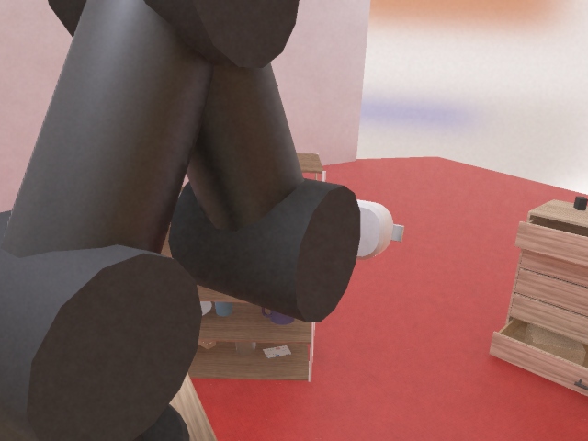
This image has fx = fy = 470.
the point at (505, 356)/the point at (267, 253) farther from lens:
the point at (505, 356)
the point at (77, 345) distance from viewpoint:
19.8 cm
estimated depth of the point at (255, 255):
30.1 cm
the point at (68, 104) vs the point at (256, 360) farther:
the point at (256, 360)
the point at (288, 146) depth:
30.6 cm
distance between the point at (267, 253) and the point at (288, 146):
7.0 cm
